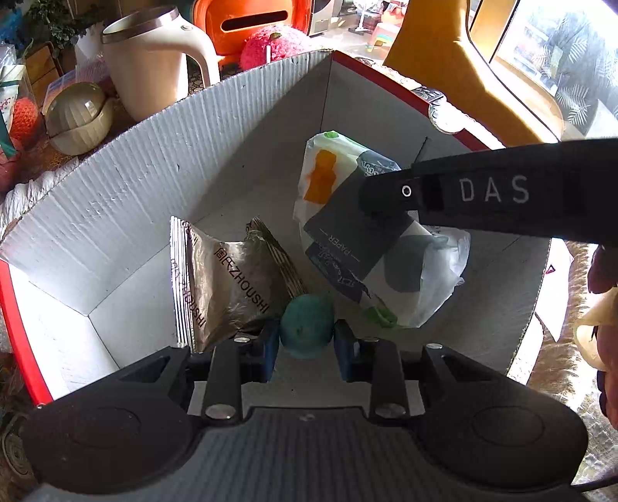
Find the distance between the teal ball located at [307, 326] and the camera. 0.138 meters
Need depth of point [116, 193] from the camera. 0.145 meters
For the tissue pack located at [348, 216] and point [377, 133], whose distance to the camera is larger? point [377, 133]
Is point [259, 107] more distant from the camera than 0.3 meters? no
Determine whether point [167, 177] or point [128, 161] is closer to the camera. point [128, 161]
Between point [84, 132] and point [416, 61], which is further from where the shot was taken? point [416, 61]
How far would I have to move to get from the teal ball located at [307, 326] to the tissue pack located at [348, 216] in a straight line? 0.058 meters
